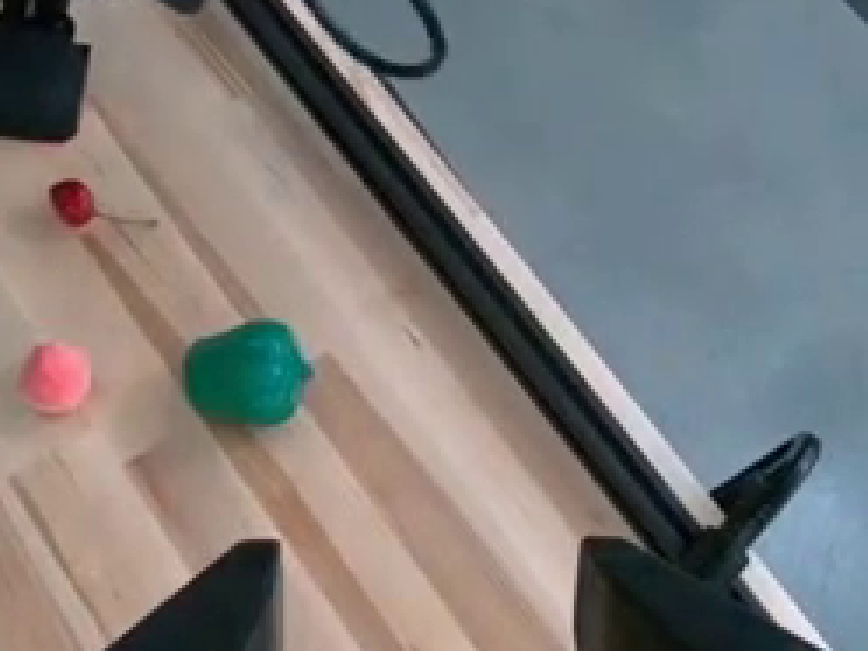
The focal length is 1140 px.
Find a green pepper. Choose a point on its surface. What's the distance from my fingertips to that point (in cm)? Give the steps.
Where the fingertips would meet: at (447, 585), depth: about 10.9 cm
Green pepper: at (250, 372), depth: about 50.9 cm
Forward = object depth - fingertip depth = 50.9 - 10.9 = 40.0 cm
Right of the fingertips: about -5.0 cm
Down from the fingertips: about -2.7 cm
Distance = sqrt(forward^2 + right^2 + down^2) = sqrt(40.0^2 + (-5.0)^2 + (-2.7)^2) = 40.4 cm
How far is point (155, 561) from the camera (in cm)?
51.1
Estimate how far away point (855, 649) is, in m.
1.45
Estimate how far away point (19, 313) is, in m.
0.55
